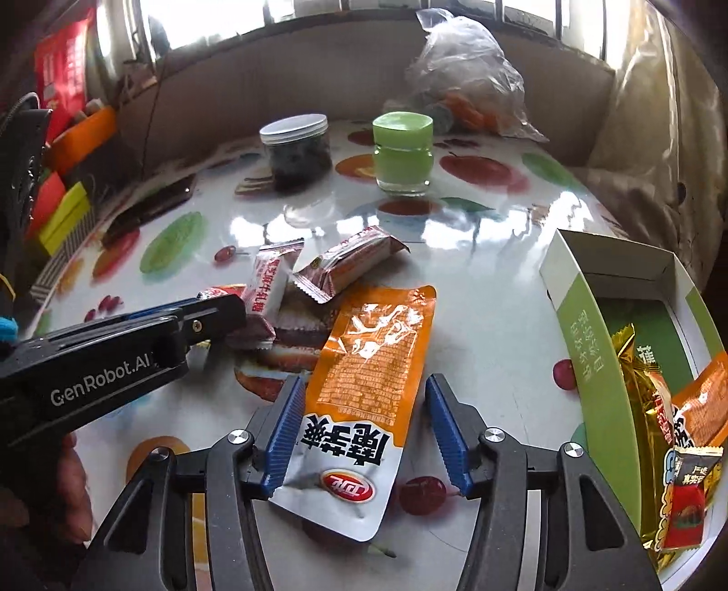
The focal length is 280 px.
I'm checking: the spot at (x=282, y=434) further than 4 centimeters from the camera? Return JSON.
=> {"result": true}
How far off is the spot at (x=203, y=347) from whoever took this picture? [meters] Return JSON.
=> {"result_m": 0.149}
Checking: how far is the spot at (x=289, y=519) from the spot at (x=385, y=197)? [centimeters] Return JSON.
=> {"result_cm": 23.8}
